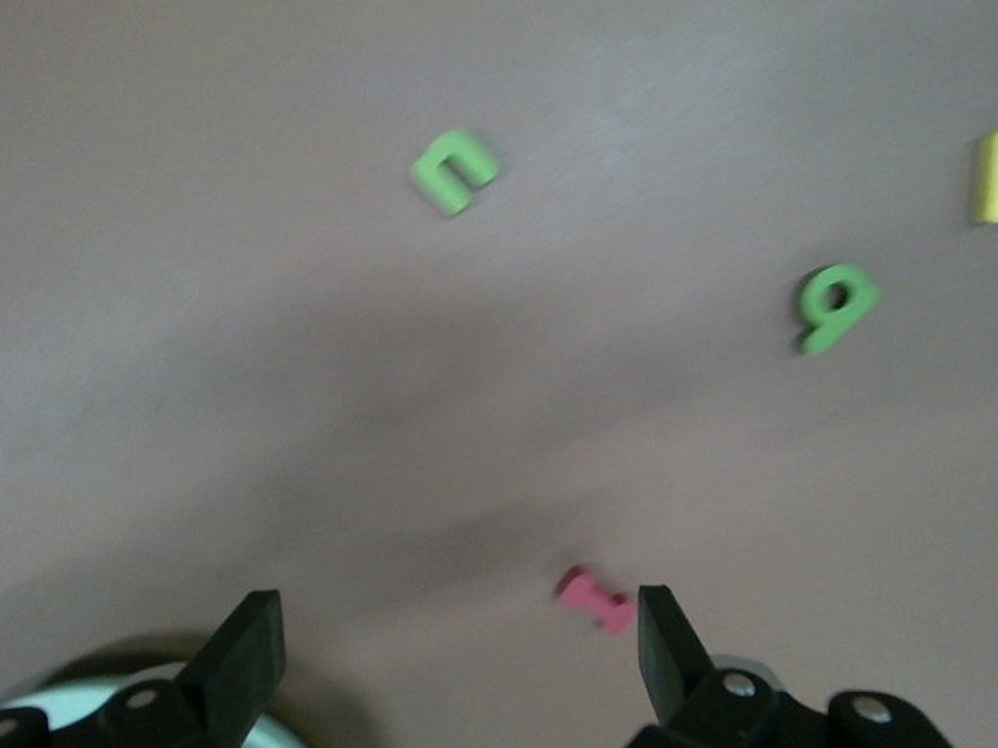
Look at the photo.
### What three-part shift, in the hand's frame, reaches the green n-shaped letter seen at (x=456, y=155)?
0.5 centimeters left, 13.2 centimeters up, 6.8 centimeters forward

